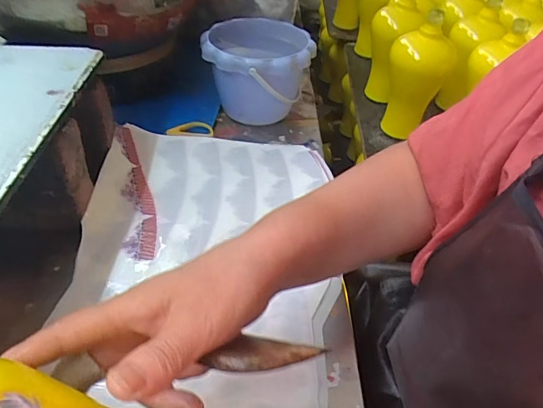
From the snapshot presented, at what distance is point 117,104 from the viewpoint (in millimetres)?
615

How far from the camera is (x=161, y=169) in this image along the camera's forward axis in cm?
52.3

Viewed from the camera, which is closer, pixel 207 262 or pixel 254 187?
pixel 207 262

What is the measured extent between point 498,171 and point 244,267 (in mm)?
162

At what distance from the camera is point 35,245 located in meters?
0.428

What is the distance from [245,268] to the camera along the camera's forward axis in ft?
0.771

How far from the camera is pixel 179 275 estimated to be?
235 mm

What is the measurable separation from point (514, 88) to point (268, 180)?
322 mm

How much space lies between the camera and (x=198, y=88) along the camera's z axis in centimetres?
72.8

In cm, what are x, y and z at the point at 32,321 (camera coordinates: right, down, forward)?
(-21.3, 10.5, 37.5)

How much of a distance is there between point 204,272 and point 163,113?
19.46 inches

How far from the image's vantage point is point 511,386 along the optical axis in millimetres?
192

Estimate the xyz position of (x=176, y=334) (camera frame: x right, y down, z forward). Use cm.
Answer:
(-4.7, 6.4, 20.7)

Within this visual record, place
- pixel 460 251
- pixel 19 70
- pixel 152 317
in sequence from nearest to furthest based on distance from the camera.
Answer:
1. pixel 152 317
2. pixel 460 251
3. pixel 19 70

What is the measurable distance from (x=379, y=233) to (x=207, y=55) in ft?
1.166

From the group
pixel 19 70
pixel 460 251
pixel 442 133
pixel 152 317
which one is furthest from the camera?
pixel 19 70

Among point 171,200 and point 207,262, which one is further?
point 171,200

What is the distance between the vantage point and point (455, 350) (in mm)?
228

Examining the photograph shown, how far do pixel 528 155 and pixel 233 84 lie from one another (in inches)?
15.90

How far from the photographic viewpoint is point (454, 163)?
30.4 cm

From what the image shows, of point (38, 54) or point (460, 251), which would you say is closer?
point (460, 251)

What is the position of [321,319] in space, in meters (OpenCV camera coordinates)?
(0.046, 0.106, 0.387)

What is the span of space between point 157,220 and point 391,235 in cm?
25.8
